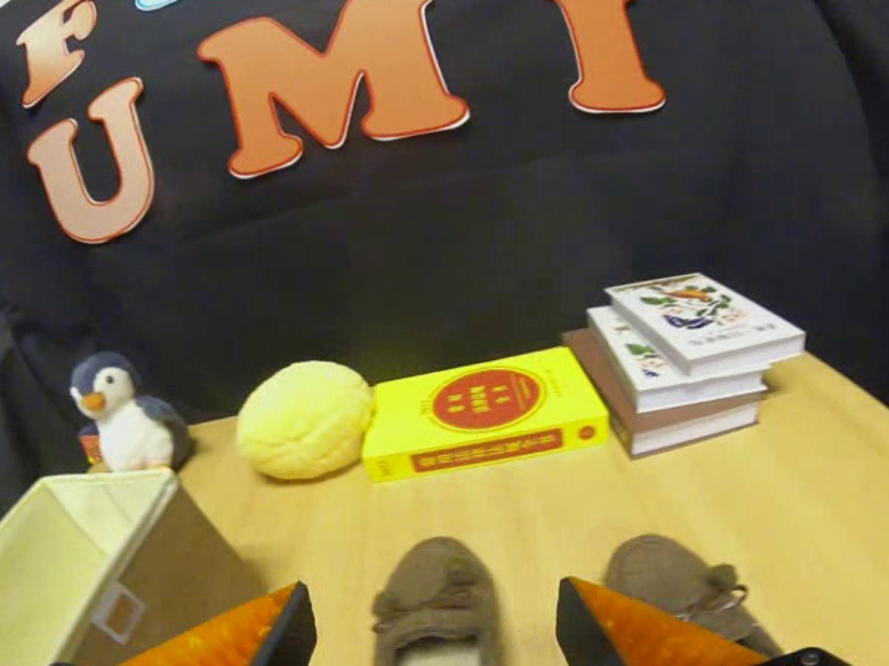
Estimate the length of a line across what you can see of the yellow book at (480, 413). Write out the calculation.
Actual size ≈ 24.9 cm
Edges: (364, 435), (594, 392)
Apparent size = √((594 − 364)² + (435 − 392)²) = 234 px
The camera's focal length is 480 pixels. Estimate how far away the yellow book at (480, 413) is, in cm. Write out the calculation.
Depth = focal length × actual size ÷ apparent size = 480 × 24.9 ÷ 234 = 51.1 cm
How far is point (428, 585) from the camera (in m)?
0.293
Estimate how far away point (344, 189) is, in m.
0.615
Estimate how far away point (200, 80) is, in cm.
50.6
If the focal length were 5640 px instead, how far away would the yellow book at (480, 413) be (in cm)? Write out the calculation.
Depth = focal length × actual size ÷ apparent size = 5640 × 24.9 ÷ 234 = 600.2 cm
